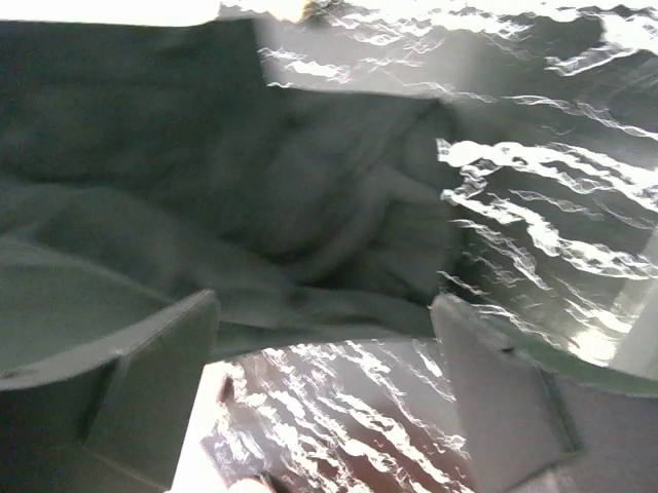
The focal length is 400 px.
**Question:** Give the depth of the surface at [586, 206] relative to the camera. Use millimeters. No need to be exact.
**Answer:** Estimated at 321 mm.

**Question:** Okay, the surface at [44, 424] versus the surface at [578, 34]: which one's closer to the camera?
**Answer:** Looks like the surface at [44, 424].

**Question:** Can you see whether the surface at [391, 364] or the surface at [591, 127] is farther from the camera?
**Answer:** I think the surface at [391, 364].

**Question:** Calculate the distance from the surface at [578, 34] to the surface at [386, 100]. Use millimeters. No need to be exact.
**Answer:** Just about 179 mm.

